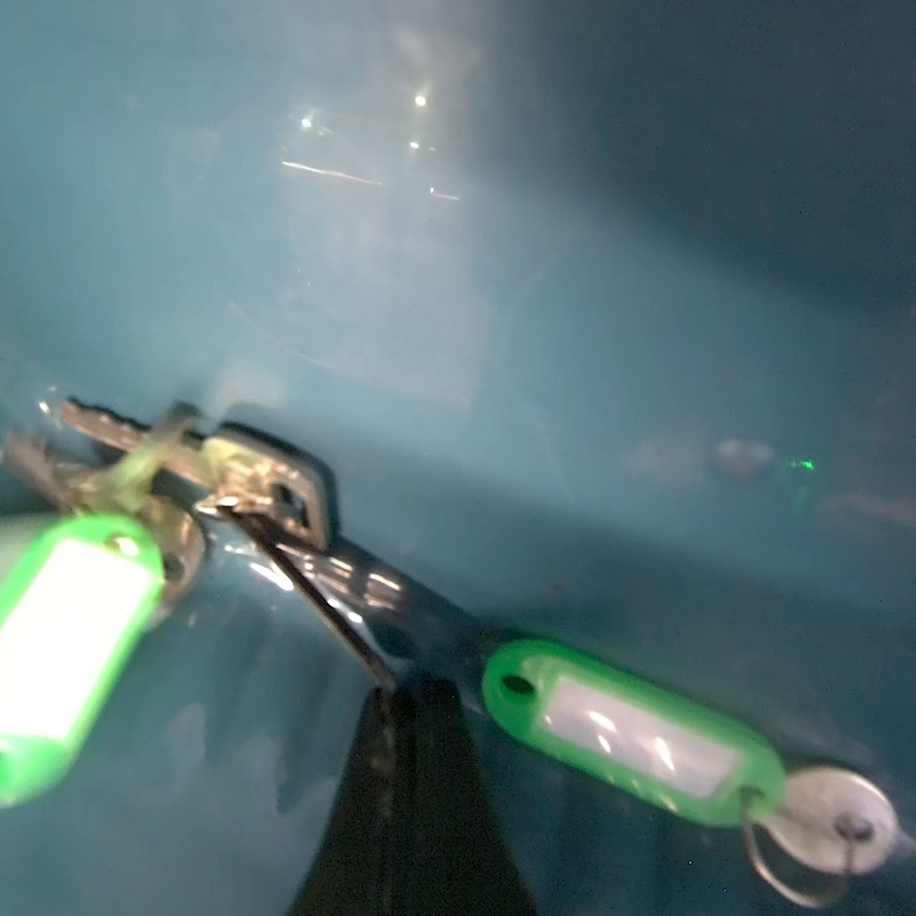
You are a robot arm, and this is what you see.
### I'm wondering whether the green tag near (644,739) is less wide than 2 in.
Yes.

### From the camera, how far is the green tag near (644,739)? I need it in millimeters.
Approx. 92 mm.

